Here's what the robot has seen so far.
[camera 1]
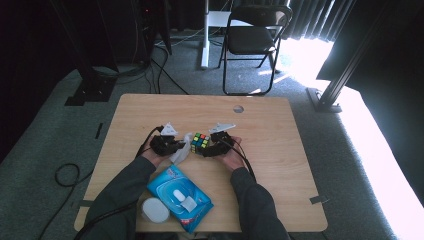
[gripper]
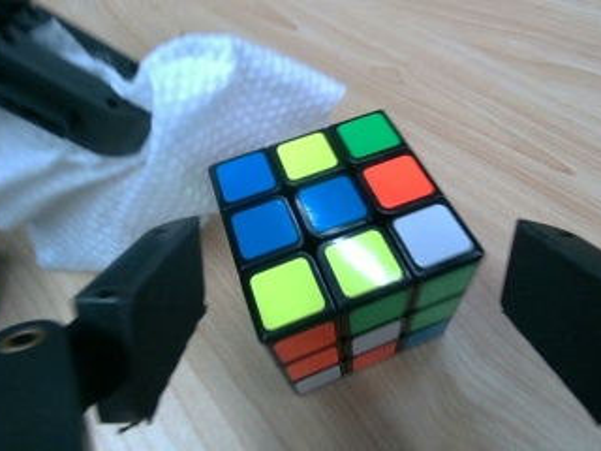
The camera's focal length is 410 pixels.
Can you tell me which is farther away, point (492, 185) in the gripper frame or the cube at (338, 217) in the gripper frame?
point (492, 185) in the gripper frame
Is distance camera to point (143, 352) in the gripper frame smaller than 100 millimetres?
yep
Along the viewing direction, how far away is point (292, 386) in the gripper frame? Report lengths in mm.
roughly 122 millimetres
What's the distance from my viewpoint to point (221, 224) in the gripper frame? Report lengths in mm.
roughly 176 millimetres
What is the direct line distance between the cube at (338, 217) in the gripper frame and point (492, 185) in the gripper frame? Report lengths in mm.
roughly 104 millimetres
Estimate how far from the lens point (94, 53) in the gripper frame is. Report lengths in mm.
roughly 110 millimetres
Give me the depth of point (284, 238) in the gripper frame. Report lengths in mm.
roughly 98 millimetres
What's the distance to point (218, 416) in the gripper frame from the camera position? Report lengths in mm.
roughly 133 millimetres
